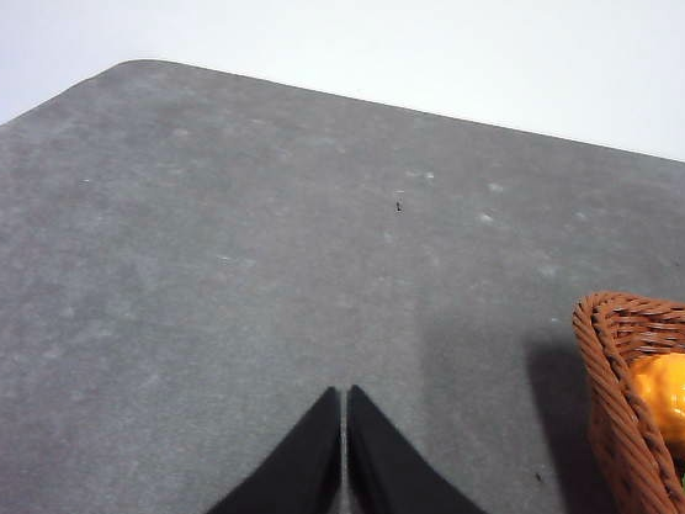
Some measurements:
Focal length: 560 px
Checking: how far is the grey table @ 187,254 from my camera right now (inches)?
About 14.9 in.
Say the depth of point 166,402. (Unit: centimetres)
Approximately 27.1 cm.
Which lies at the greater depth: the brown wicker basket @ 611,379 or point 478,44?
Point 478,44 is farther.
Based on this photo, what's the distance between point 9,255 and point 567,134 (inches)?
About 25.9 in apart.
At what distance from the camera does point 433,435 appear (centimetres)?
Roughly 28.0 cm from the viewpoint.
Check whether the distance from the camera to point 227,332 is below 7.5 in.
No.
